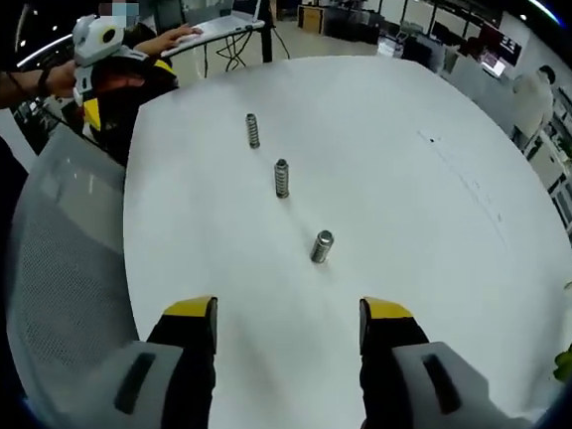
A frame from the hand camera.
> Would you say the spot at pixel (280, 382) is behind the spot at pixel (344, 255), depth-wise, from the camera's view?
no
> Looking at this photo, is the spot at pixel (370, 114) or the spot at pixel (398, 228) farther from where the picture was taken?
spot at pixel (370, 114)
> Range to the spot at pixel (263, 142) in inches? Just the number.
12.8
> Estimate how far the spot at pixel (369, 118) lies from the spot at pixel (370, 114) in the physical scene. Give it in inches. Just the number.
0.7
> In this image, which is closer: the spot at pixel (428, 230) or the spot at pixel (369, 118)?
spot at pixel (428, 230)
> distance from the spot at pixel (344, 255) to the spot at pixel (263, 142) in inches? Just the number.
8.5
